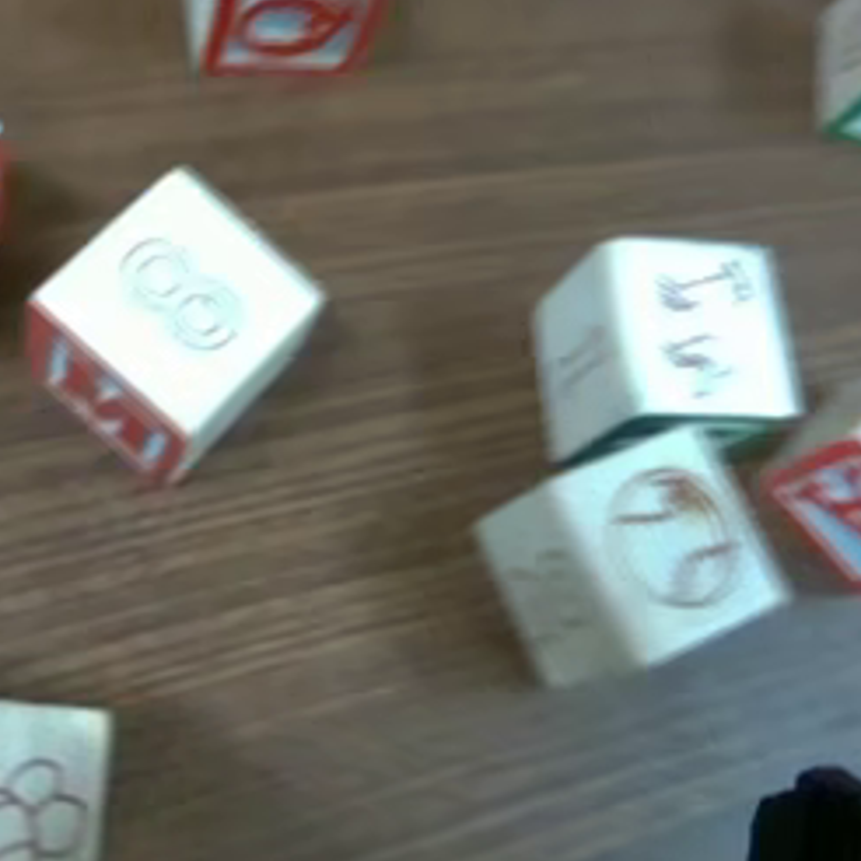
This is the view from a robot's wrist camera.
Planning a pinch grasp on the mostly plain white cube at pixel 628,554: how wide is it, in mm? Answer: around 41 mm
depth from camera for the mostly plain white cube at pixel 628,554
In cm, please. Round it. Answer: around 17 cm
